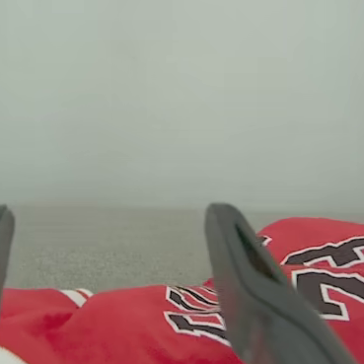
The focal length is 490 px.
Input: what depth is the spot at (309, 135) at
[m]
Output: The spot at (309, 135) sits about 0.604 m away.
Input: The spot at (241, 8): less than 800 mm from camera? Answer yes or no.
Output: yes
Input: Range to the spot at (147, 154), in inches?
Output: Its depth is about 21.4 in.
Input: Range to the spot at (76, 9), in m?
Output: Estimated at 0.450 m.
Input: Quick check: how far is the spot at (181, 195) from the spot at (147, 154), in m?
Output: My estimate is 0.071 m.
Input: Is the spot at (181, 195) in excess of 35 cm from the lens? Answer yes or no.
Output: yes
